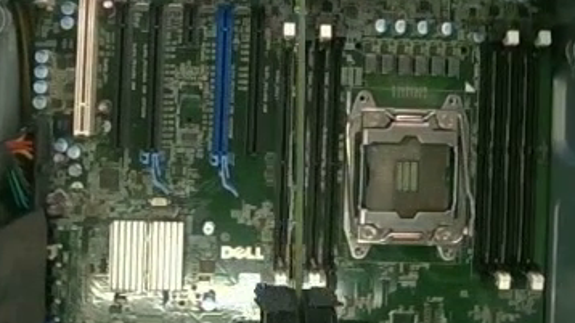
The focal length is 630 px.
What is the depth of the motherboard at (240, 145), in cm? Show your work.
Physical size: about 30.3 cm
Opposite edges: (53, 150), (546, 138)
Size in the image = sqrt((546 - 53)^2 + (150 - 138)^2) = 493 px
Distance from the camera = focal length * physical size / size in the image = 630 * 30.3 / 493 = 38.7 cm
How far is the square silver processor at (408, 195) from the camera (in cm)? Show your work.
Physical size: about 8.3 cm
Opposite edges: (407, 245), (412, 110)
Size in the image = sqrt((412 - 407)^2 + (245 - 110)^2) = 135 px
Distance from the camera = focal length * physical size / size in the image = 630 * 8.3 / 135 = 38.7 cm
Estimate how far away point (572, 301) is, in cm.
36.6
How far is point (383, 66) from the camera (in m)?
0.388
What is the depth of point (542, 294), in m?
0.394
